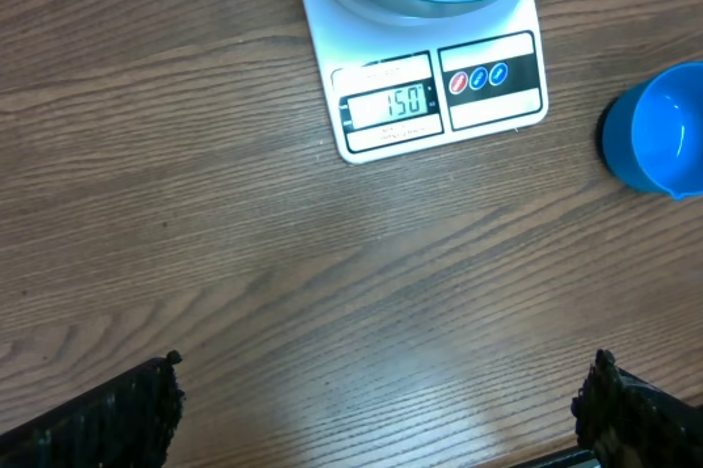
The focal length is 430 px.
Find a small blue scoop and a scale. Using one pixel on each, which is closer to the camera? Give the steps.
Small blue scoop: pixel (682, 134), depth ≈ 32.6 cm
Scale: pixel (434, 81), depth ≈ 29.0 cm
Depths: 29.0 < 32.6
Closer to the camera: scale
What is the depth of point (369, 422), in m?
0.328
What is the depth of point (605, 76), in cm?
32.0
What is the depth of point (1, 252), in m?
0.291
